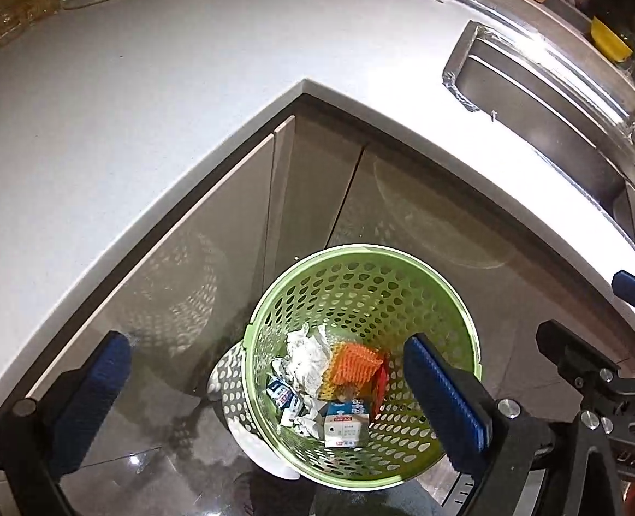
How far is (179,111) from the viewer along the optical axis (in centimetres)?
23.2

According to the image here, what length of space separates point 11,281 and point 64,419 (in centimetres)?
16.2

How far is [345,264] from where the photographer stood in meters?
0.391

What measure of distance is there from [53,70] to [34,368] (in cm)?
32.6

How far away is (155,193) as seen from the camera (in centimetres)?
19.3

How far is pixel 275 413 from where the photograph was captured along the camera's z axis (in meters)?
0.488

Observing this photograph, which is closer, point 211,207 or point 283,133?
point 211,207

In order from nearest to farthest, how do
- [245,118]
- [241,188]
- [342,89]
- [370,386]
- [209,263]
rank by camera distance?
[245,118]
[342,89]
[241,188]
[209,263]
[370,386]

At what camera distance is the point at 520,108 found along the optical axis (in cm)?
56.2

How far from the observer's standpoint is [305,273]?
14.40 inches

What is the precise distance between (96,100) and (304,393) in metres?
0.474

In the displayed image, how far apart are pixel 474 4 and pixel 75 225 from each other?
2.676 ft

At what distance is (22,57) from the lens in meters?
0.262

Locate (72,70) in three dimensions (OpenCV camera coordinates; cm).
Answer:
(-25.7, -20.5, 24.9)

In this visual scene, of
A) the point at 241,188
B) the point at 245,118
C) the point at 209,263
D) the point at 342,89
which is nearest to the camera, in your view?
the point at 245,118

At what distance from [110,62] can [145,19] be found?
120 mm

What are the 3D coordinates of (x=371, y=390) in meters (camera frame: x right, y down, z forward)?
(0.091, 0.209, 0.503)

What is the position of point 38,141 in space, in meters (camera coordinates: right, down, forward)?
(-0.233, -0.100, 0.199)

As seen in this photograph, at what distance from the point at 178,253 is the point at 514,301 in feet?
1.223

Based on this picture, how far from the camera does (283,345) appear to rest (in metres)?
0.507

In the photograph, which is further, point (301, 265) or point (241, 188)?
point (301, 265)

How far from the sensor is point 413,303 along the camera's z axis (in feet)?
1.394

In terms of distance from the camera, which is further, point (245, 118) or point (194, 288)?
point (194, 288)
